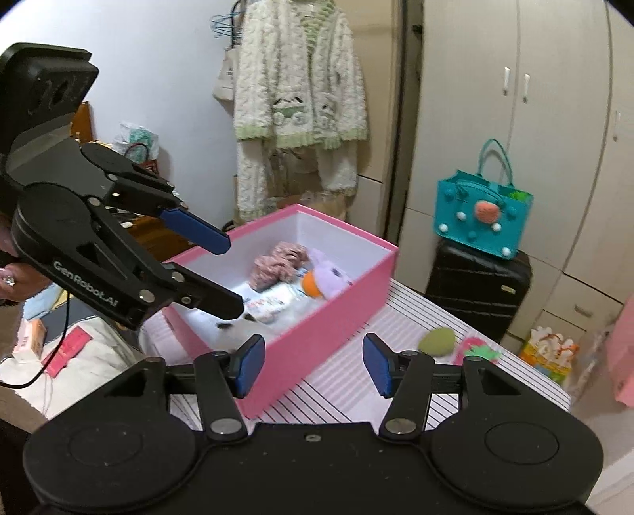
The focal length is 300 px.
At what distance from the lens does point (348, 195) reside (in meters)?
1.35

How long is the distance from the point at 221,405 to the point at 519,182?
1068 millimetres

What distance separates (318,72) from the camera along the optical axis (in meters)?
0.90

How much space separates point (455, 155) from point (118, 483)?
1.10 metres

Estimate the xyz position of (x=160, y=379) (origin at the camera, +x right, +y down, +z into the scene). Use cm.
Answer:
(-5.1, 3.5, 8.4)

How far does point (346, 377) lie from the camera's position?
1.157 ft

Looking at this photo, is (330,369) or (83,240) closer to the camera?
(83,240)

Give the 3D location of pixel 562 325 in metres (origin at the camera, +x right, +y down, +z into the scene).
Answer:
(1.006, 0.207, 0.859)

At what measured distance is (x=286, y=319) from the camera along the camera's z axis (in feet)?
1.23

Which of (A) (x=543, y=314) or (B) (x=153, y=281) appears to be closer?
(B) (x=153, y=281)

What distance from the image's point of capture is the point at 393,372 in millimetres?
106

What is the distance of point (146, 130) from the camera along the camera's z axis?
41.07 inches

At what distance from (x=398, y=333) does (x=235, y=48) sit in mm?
1336

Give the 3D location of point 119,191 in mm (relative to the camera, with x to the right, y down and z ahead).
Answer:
(-121, -52, 150)

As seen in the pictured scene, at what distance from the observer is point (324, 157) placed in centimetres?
123.9

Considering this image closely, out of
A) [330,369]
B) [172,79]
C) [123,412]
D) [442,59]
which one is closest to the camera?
[123,412]

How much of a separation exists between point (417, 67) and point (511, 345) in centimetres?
121.1

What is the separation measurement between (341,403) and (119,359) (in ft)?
2.08

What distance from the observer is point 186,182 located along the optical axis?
1400 millimetres

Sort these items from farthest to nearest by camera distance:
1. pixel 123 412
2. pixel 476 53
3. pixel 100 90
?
pixel 100 90 > pixel 476 53 > pixel 123 412

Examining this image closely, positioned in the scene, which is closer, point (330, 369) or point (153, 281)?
point (153, 281)

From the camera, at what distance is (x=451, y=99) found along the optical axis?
79.3 cm

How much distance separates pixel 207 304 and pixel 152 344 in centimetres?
30.1
